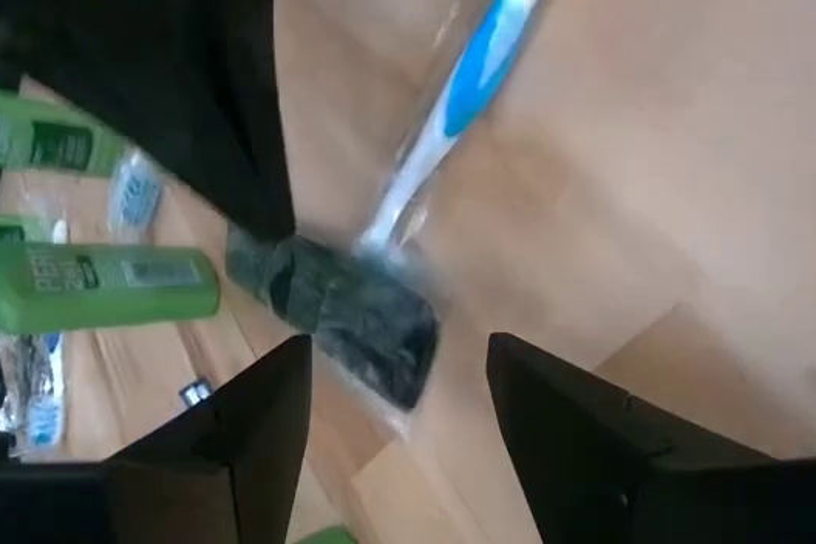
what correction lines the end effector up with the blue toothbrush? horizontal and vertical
2.0 centimeters to the right and 6.0 centimeters up should do it.
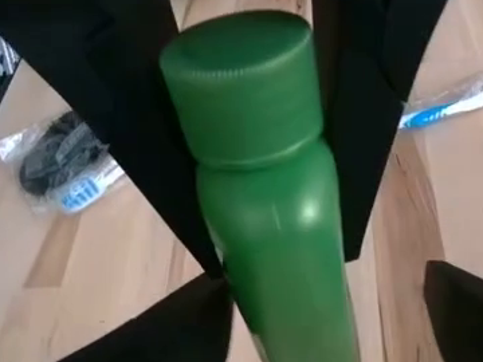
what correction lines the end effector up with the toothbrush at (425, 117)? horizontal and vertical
8.6 centimeters to the right and 0.2 centimeters up should do it.
